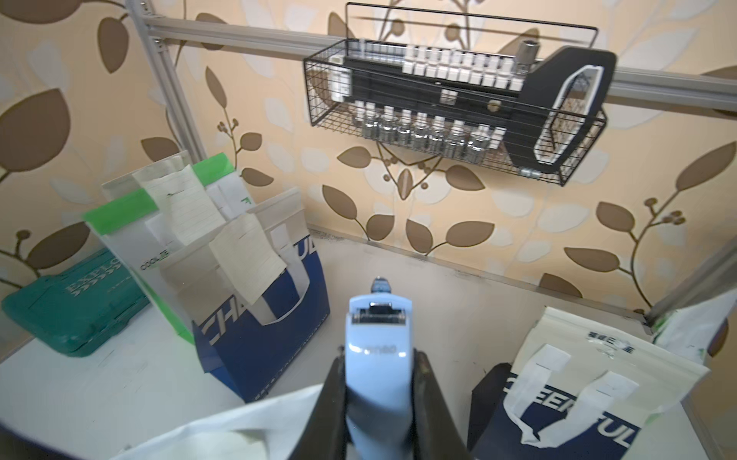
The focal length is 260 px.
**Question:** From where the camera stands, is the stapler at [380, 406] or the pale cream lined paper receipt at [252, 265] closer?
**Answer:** the stapler

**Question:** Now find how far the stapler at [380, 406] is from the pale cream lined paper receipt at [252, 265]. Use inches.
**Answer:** 12.3 inches

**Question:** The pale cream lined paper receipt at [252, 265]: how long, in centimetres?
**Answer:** 10.0 centimetres

